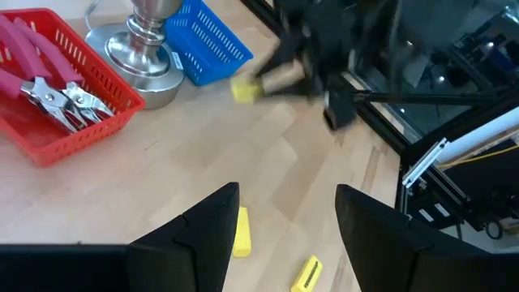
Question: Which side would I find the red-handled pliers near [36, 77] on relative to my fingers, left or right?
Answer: left

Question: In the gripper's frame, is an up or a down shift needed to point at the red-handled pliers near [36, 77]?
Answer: up

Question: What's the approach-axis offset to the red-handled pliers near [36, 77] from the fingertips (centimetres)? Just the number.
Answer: 16.0

